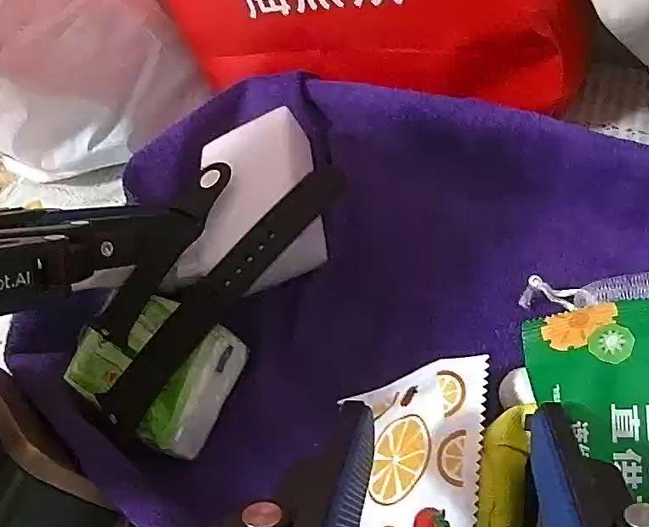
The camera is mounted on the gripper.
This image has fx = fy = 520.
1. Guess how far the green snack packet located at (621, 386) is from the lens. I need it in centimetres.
11.2 centimetres
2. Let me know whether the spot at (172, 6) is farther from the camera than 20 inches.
No
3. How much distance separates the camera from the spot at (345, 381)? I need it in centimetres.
19.4 centimetres
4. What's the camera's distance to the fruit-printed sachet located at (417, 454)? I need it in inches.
5.6 inches
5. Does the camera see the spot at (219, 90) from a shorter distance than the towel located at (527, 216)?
No
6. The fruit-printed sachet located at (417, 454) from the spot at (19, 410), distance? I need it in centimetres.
15.9 centimetres
